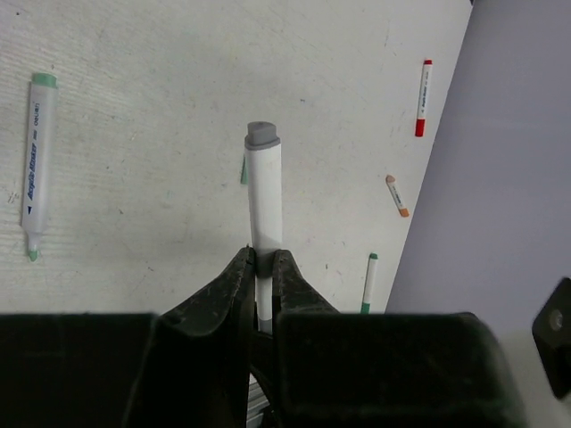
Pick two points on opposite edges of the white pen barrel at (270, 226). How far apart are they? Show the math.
True span ≈ 1.2 cm
Edge pixels: (250, 227), (282, 226)
Span in pixels = √((282 - 250)² + (227 - 226)²) = 32 px
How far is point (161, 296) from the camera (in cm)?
30.3
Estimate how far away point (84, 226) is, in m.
0.24
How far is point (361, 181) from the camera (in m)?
0.51
